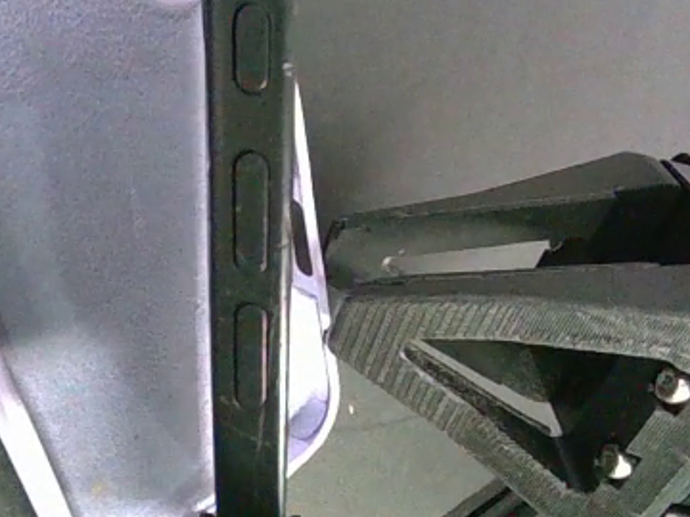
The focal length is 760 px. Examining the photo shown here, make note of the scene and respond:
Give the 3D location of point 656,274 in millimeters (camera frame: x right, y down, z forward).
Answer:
(58, 3, 150)

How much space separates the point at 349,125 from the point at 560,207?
52 mm

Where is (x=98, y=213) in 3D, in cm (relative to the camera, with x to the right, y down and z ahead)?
(-4.4, -0.8, 13.1)

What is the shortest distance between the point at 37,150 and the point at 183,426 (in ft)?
0.23

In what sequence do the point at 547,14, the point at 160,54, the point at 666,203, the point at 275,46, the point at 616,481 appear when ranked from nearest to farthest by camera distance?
the point at 275,46 < the point at 160,54 < the point at 616,481 < the point at 666,203 < the point at 547,14

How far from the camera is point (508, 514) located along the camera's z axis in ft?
1.15

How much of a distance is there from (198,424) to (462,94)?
12.2 centimetres

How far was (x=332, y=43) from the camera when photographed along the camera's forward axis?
173 millimetres

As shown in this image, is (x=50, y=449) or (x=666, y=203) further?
(x=666, y=203)

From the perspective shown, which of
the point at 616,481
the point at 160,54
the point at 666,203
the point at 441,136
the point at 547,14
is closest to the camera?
the point at 160,54

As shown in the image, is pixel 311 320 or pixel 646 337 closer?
pixel 646 337

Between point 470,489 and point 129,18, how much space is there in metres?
0.23

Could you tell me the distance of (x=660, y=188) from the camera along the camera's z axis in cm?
18.0

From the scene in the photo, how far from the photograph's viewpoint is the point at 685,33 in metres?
0.37

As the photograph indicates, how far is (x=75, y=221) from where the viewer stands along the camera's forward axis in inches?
4.99

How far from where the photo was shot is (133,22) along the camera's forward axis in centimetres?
12.9

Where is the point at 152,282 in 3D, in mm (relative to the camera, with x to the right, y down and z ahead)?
(-38, 5, 144)

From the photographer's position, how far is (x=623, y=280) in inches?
5.88

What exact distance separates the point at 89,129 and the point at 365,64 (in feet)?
0.26

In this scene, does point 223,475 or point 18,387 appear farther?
point 18,387

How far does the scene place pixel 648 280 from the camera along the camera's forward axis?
149mm

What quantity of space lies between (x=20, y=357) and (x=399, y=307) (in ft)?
0.23

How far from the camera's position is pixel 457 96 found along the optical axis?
8.73 inches
